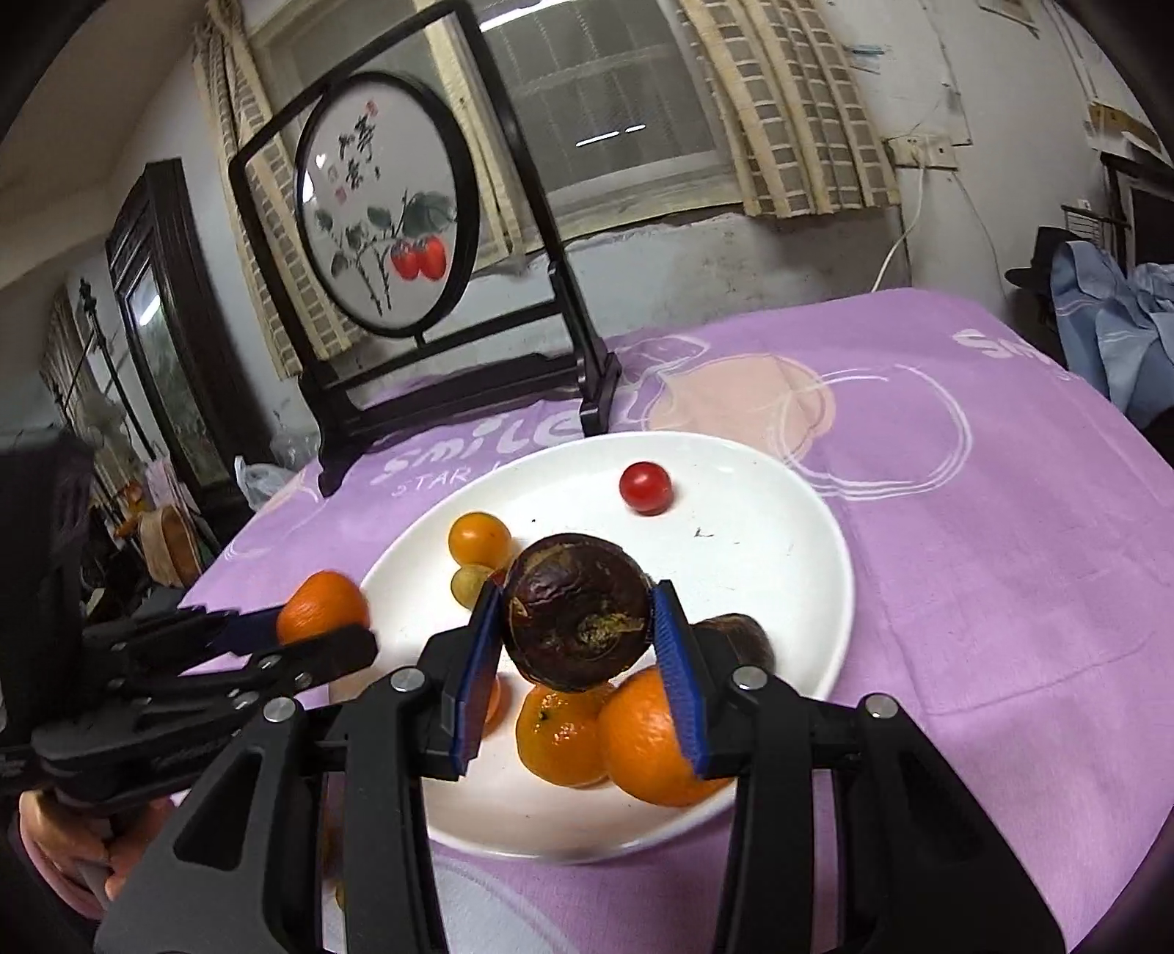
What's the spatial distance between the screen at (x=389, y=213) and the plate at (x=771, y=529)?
~0.417 metres

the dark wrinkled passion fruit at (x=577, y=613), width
~0.037 metres

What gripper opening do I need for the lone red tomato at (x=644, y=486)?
~0.032 metres

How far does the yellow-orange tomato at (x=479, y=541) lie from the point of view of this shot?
~0.246 metres

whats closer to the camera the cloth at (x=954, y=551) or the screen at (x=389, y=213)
The cloth

